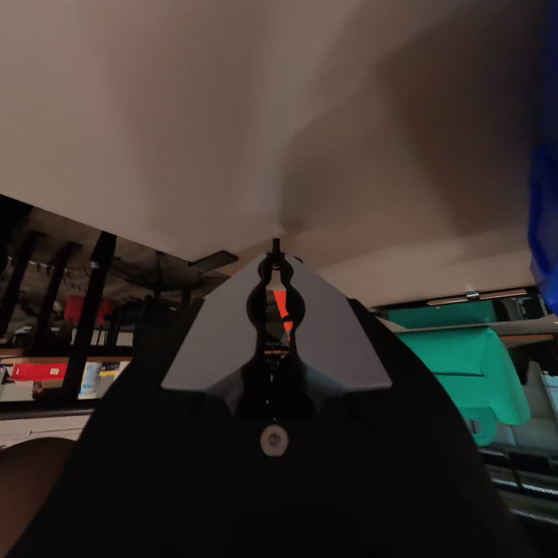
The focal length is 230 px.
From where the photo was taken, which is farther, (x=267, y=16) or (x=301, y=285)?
(x=301, y=285)

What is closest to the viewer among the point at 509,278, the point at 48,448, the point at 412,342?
the point at 48,448

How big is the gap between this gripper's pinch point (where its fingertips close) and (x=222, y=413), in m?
0.107

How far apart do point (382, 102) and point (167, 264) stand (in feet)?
6.538

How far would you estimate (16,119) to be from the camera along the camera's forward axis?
0.282 ft

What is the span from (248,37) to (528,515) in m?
5.854

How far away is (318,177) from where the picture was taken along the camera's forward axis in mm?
117

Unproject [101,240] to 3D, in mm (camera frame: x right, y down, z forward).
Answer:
(-360, -78, 475)

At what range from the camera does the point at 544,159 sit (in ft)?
0.220

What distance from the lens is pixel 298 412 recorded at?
132mm

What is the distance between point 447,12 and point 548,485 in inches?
258.71

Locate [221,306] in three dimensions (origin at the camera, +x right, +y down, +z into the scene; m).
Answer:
(-0.022, 0.011, 0.092)

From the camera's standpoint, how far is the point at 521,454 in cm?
473.6

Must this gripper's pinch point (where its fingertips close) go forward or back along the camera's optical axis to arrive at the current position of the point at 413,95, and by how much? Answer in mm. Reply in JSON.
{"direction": "back", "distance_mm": 71}

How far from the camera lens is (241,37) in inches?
2.59

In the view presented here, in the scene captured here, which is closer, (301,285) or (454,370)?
(301,285)

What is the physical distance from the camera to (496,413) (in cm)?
64.7

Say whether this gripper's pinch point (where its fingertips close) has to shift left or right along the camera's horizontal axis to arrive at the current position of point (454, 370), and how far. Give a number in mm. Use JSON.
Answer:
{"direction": "right", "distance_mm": 547}

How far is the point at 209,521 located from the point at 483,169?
0.534 feet

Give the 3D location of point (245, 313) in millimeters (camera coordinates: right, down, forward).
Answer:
(-13, 13, 88)

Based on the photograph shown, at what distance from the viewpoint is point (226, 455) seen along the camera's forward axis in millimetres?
47

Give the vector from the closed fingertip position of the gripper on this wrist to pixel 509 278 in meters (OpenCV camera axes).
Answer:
(0.270, 0.015, 0.121)

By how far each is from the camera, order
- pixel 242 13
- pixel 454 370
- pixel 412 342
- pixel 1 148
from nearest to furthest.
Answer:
pixel 242 13
pixel 1 148
pixel 454 370
pixel 412 342

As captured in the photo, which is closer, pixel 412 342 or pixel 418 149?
pixel 418 149

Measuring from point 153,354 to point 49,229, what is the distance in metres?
1.978

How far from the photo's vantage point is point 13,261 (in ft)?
5.431

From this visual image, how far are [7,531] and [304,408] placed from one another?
0.203m
